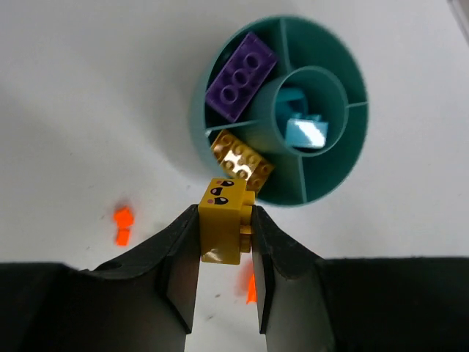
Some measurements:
### How broad is the purple plastic brick near x=242, y=76?
The width of the purple plastic brick near x=242, y=76 is 3.2 centimetres.

### For this image, determine the depth of the purple plastic brick near x=242, y=76.
Measured from the camera, the purple plastic brick near x=242, y=76 is 22.5 centimetres away.

### Check the length of the purple plastic brick near x=242, y=76.
Measured along its longest side, the purple plastic brick near x=242, y=76 is about 6.5 centimetres.

### The round teal plastic dish near x=331, y=99 is how far from the camera?
From the viewpoint of this photo, the round teal plastic dish near x=331, y=99 is 22.0 centimetres away.

